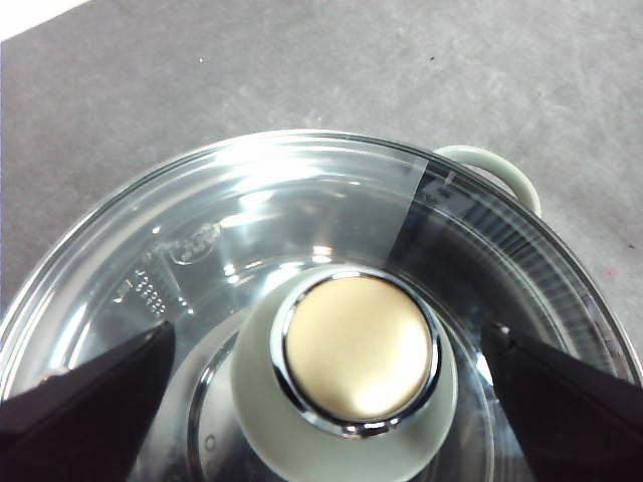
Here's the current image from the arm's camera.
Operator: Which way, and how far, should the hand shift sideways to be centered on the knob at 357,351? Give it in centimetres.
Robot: Right by 0.8 centimetres.
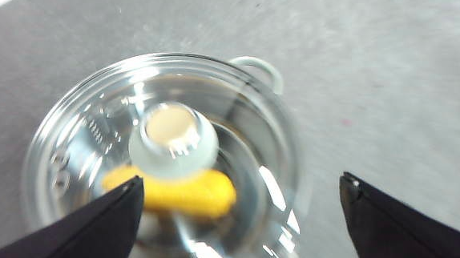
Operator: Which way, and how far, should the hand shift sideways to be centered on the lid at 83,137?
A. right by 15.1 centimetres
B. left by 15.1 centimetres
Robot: B. left by 15.1 centimetres
